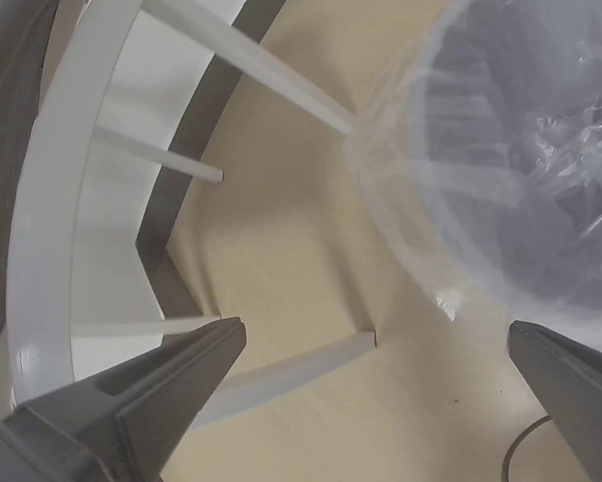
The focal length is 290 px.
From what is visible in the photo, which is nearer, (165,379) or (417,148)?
(165,379)

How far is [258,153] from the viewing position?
60.5 centimetres

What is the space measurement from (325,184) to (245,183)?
0.722ft

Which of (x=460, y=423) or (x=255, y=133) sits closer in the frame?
(x=460, y=423)

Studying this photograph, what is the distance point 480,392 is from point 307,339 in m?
0.277

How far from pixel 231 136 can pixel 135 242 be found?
0.399m

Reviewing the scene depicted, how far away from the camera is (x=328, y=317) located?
463 mm

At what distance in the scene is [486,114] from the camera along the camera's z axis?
154mm

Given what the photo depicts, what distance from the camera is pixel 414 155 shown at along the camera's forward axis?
0.137m

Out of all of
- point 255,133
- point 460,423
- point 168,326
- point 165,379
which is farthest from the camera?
point 255,133

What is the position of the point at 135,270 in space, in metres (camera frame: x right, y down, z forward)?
(-0.409, 0.082, 0.704)

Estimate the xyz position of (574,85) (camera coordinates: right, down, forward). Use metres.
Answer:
(0.211, -0.115, 0.138)

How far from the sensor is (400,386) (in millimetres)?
378

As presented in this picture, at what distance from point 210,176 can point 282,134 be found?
211 millimetres

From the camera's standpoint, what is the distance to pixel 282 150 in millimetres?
556

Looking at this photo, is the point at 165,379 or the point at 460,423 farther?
the point at 460,423

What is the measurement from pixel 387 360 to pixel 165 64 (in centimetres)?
73.1

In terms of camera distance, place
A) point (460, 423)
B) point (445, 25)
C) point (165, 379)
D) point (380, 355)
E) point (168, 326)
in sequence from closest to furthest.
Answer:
point (165, 379) → point (445, 25) → point (460, 423) → point (380, 355) → point (168, 326)

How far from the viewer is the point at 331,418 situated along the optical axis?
454mm

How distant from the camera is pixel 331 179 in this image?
472 millimetres

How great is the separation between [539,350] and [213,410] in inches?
9.10

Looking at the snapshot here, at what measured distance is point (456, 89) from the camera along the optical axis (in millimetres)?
140

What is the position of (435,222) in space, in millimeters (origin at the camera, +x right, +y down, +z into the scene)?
(64, -7, 129)
